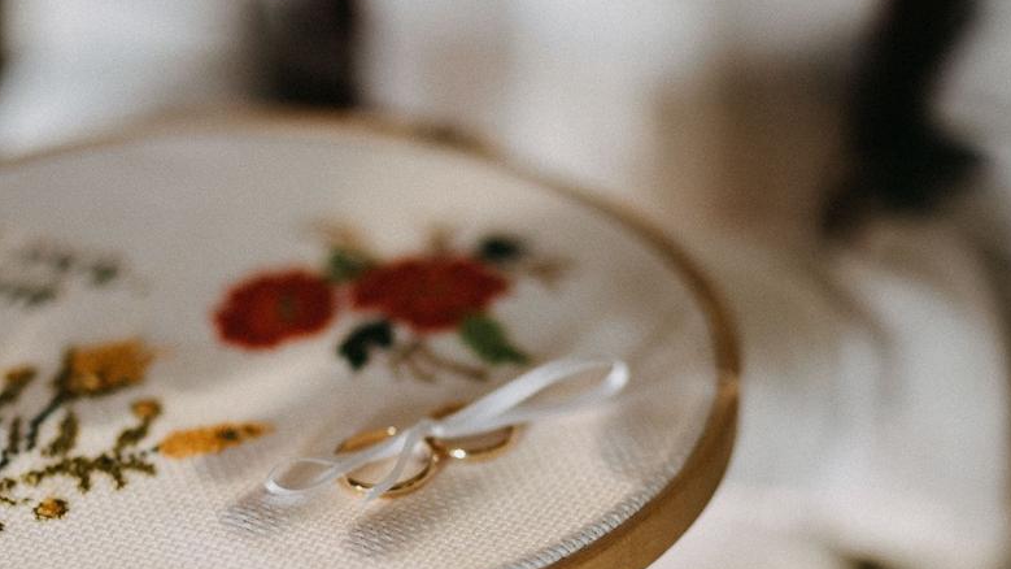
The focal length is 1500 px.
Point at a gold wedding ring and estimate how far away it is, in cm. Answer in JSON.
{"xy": [397, 485], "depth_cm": 30.1}
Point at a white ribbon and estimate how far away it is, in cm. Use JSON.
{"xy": [462, 425], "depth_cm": 30.7}
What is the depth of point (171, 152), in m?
0.42
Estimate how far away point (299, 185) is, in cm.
40.4
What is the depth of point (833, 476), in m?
0.42
